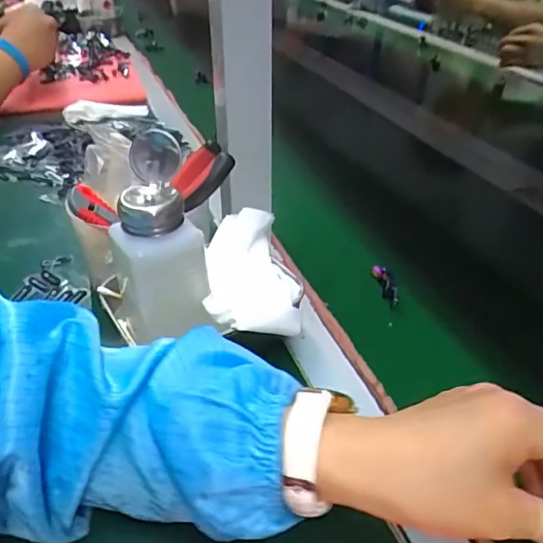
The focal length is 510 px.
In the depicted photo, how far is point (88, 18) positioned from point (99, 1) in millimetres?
45

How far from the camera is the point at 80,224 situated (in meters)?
0.398

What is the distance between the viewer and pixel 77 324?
0.905 feet

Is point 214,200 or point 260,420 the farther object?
point 214,200

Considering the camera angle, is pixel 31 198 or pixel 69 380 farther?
pixel 31 198

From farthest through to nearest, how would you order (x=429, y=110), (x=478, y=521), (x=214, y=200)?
(x=429, y=110), (x=214, y=200), (x=478, y=521)

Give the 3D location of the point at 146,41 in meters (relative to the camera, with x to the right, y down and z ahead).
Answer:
(-0.287, -0.527, 1.177)

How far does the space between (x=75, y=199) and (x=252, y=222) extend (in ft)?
0.450

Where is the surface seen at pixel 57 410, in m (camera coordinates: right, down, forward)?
(-0.109, 0.070, 0.260)

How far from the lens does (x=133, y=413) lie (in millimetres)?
257

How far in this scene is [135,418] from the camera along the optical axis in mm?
257

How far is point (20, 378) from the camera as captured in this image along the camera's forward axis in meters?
0.237

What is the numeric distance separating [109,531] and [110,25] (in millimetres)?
1168

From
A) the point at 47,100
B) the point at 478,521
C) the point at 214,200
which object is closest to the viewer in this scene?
the point at 478,521

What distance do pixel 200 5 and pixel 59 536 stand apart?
1.503m

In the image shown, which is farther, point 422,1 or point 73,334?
point 422,1

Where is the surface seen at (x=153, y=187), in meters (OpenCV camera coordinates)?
(-0.076, -0.054, 0.330)

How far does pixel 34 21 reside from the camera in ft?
2.676

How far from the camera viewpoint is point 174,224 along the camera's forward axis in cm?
32.3

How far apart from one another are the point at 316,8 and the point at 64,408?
144.0cm

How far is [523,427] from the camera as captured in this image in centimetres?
22.0

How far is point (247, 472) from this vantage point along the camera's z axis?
23.5 cm

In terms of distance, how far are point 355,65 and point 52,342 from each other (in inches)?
62.92
